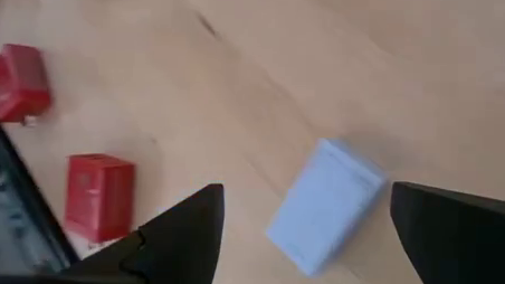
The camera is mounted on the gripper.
Could you tell me how far to the left or right the red block @ (102,174) is from the fingers?

left by 13.3 centimeters

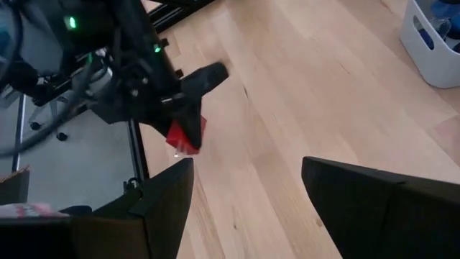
Could you tell me how far to the left or right the white bin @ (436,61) is from the fingers?

right by 25.7 centimeters

